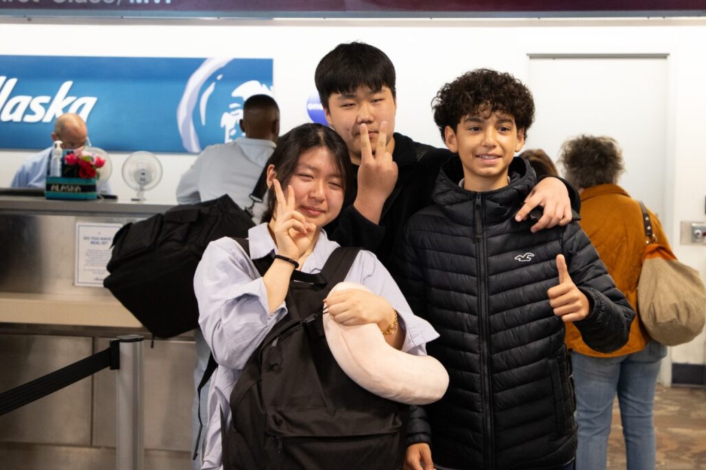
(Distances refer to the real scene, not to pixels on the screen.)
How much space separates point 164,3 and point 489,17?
1.19 m

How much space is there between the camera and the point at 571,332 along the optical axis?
358 centimetres

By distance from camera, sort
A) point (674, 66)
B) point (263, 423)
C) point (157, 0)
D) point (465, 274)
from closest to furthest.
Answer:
point (263, 423) < point (465, 274) < point (157, 0) < point (674, 66)

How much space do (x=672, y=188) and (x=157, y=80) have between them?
4358 mm

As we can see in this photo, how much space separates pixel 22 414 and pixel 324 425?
3.30 m

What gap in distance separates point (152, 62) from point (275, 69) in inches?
41.1

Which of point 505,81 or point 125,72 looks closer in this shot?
point 505,81

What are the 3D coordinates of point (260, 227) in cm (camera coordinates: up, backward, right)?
(2, -175, -19)

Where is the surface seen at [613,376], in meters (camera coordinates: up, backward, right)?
(-0.61, -3.64, 1.13)

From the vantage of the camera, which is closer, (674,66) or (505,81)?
(505,81)

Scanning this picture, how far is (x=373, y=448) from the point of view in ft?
5.07

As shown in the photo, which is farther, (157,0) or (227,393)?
(157,0)

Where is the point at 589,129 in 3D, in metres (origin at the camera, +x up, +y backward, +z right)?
(0.88, -7.06, 1.98)

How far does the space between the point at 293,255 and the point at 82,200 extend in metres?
3.14

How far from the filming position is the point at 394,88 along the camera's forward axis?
216 cm

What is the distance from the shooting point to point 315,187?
1.72 meters

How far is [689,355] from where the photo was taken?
6.86 metres

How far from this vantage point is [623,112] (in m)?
7.00

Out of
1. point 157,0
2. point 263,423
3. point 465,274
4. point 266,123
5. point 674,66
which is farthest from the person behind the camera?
point 674,66

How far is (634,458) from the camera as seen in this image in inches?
147

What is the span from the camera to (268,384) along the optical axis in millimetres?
1532

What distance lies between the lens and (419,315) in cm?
199

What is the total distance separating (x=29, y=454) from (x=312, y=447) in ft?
11.0
